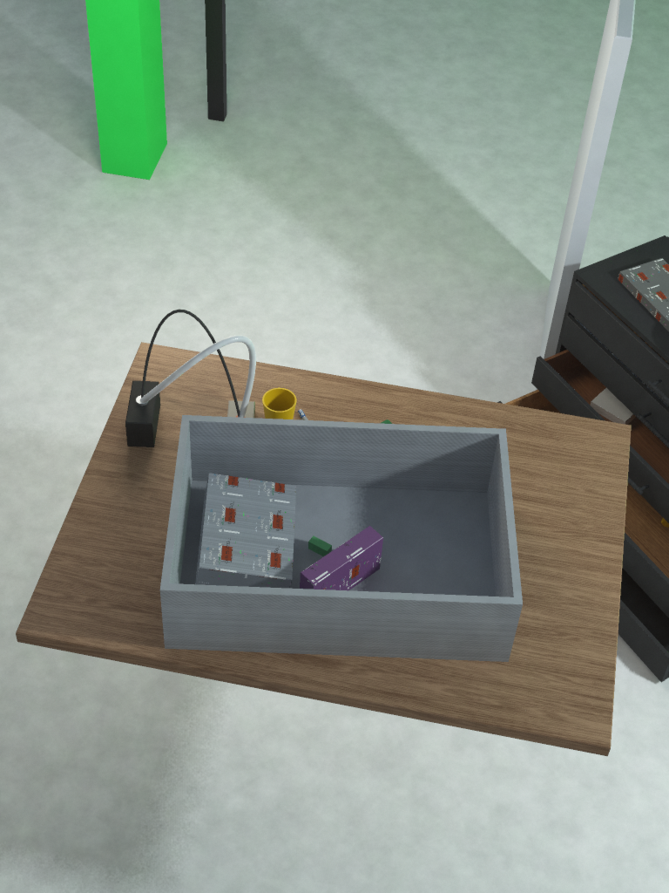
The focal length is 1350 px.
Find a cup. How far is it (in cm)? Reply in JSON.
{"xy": [279, 404], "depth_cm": 270.3}
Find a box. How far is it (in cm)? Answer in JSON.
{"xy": [346, 563], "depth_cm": 238.2}
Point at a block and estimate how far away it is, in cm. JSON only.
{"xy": [320, 546], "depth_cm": 249.3}
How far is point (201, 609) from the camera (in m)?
2.268
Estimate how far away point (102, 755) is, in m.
3.021
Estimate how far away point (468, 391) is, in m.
3.854
